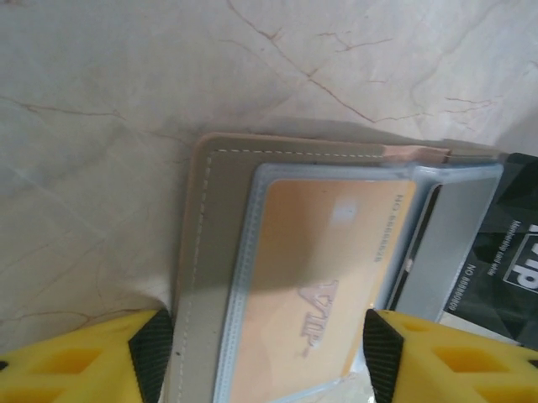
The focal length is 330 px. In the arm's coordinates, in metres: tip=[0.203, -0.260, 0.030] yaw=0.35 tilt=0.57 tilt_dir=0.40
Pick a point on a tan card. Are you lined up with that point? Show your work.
Tan card: at (319, 277)
Spot straight below the gripper: (254, 313)
Gap right in the picture ≈ 0.022 m
Gap up in the picture ≈ 0.006 m
Picture right, in the arm's axes = (cos(yaw), sin(yaw)) = (cos(0.35), sin(0.35)) = (0.939, 0.343)
Picture up, in the arm's axes = (-sin(yaw), cos(yaw)) = (-0.343, 0.939)
Move = gap right × picture right + gap up × picture up = 0.022 × (0.939, 0.343) + 0.006 × (-0.343, 0.939) = (0.019, 0.013) m
New position = tip + move = (0.203, -0.260) + (0.019, 0.013) = (0.222, -0.247) m
Distance to move = √(0.019² + 0.013²) = 0.023 m
Lined up (within 0.02 m)? 0.023 ≥ 0.02, so no
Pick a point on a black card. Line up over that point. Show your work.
Black card: at (504, 277)
Spot straight below the gripper: (254, 313)
Gap right in the picture ≈ 0.125 m
Gap up in the picture ≈ -0.027 m, after correcting for the viewing angle (in raw pixels, the point is above the landing spot)
Picture right, in the arm's axes = (cos(yaw), sin(yaw)) = (cos(0.35), sin(0.35)) = (0.939, 0.343)
Picture up, in the arm's axes = (-sin(yaw), cos(yaw)) = (-0.343, 0.939)
Move = gap right × picture right + gap up × picture up = 0.125 × (0.939, 0.343) + (-0.027) × (-0.343, 0.939) = (0.127, 0.018) m
New position = tip + move = (0.203, -0.260) + (0.127, 0.018) = (0.330, -0.242) m
Distance to move = √(0.127² + 0.018²) = 0.128 m
Lined up before the move (within 0.02 m)? 0.128 ≥ 0.02, so no
